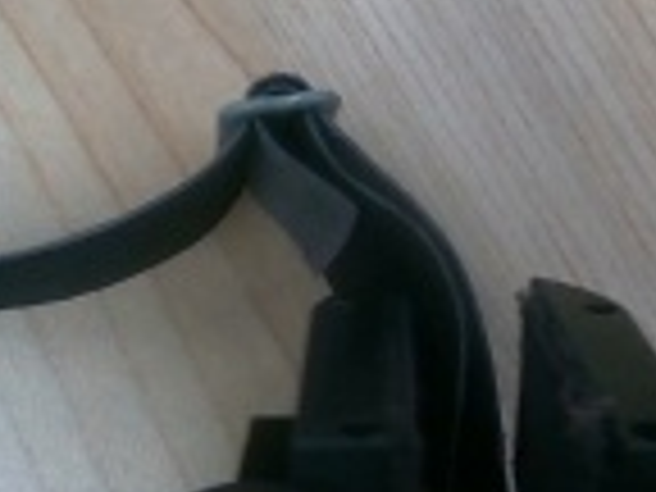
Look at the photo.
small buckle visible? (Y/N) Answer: Y.
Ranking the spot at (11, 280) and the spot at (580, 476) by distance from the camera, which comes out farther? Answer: The spot at (11, 280).
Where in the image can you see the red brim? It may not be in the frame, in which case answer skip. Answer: skip
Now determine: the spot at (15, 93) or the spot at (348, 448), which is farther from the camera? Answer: The spot at (15, 93).
